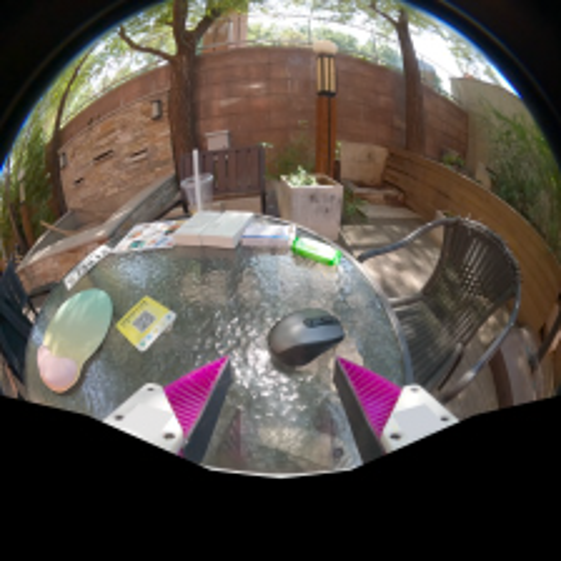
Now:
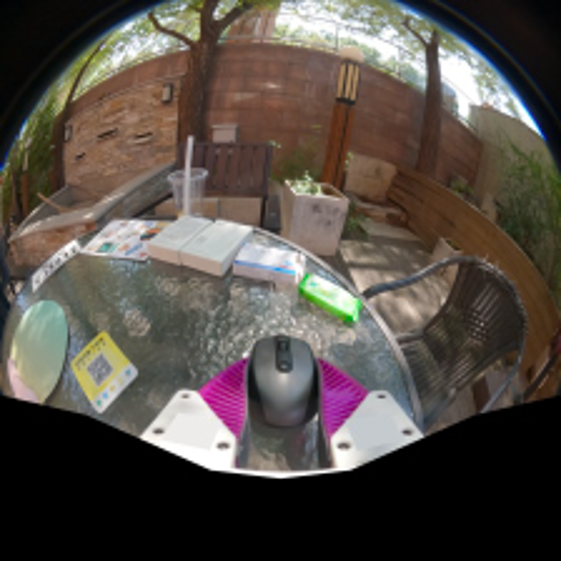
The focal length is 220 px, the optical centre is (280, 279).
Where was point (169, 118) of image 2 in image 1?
[161, 133]
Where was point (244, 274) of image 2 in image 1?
[250, 244]
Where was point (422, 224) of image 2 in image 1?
[419, 200]
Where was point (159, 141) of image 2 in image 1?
[155, 156]
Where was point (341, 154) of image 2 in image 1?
[331, 144]
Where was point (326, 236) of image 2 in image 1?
[327, 223]
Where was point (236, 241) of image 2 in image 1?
[242, 222]
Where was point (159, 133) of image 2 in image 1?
[154, 149]
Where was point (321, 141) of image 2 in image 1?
[311, 134]
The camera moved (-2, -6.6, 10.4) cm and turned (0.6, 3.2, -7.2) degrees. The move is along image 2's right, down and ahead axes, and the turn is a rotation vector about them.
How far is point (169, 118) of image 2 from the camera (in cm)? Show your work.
In image 1: (161, 133)
Lens distortion: too large to triangulate
Depth by eye ≈ 202.1 cm
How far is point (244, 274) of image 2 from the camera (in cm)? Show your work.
In image 1: (250, 244)
Lens distortion: small
Corrected for the turn = (250, 244) rotated by (-0.6, -3.2, 7.2) degrees = (242, 242)
Shift in y = 242 - 274 = -32 px
Pixels from centre = 242 - 279 = -37 px
Depth = (focal length · move down - pixels from centre · move ahead) / shift = (220 · (-6.6) - (-37) · 10.4) / (-32) = (-1452 - (-384.8)) / (-32) = -1067.2 / (-32) = 33.4 cm
